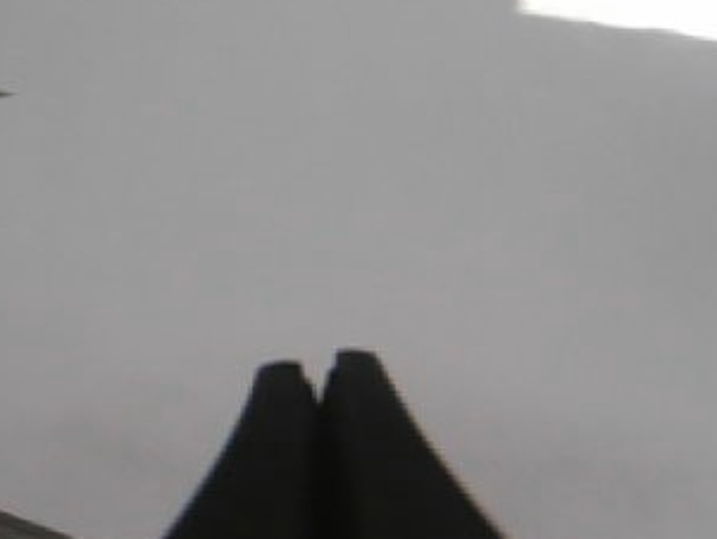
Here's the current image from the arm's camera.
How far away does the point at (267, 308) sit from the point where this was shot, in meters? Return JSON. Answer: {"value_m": 0.320}
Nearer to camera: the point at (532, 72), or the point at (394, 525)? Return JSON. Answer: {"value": "point at (394, 525)"}
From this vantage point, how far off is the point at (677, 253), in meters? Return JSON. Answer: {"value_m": 0.301}
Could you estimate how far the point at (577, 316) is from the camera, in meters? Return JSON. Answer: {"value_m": 0.303}
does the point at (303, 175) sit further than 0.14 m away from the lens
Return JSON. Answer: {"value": true}
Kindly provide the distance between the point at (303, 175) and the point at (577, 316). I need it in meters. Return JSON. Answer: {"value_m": 0.084}
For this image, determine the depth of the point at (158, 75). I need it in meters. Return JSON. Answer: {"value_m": 0.346}
